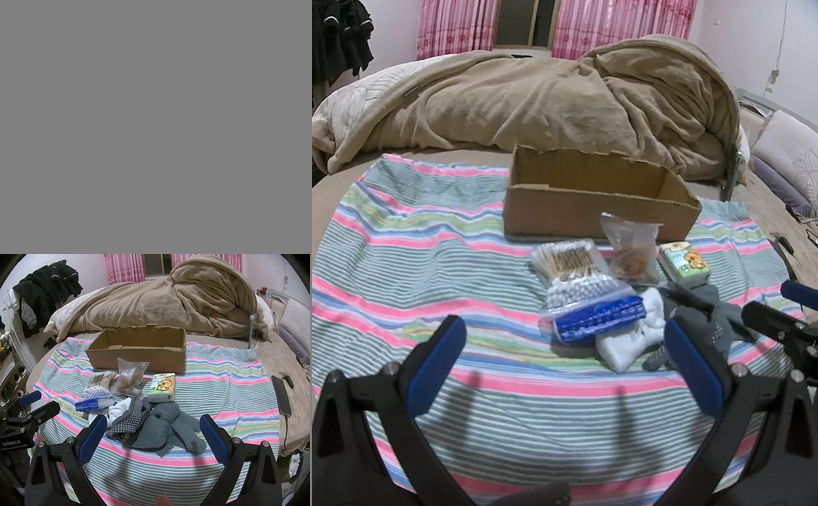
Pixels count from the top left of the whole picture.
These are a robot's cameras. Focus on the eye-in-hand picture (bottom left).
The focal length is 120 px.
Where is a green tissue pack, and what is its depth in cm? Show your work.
Position in the image: (163, 387)
Endpoints: (149, 387), (174, 388)
Size in pixels = √((174 − 149)² + (388 − 387)²) = 25 px
Physical size ≈ 4.5 cm
Depth = focal length × physical size / size in pixels = 120 × 4.5 / 25 = 21.6 cm
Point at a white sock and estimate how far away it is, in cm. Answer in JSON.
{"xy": [120, 409], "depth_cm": 20.7}
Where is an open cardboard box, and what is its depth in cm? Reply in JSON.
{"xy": [139, 353], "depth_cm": 24.8}
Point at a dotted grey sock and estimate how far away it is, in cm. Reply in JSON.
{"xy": [129, 420], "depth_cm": 15.3}
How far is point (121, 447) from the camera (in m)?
0.174
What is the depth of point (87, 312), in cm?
50.4
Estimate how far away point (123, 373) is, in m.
0.239
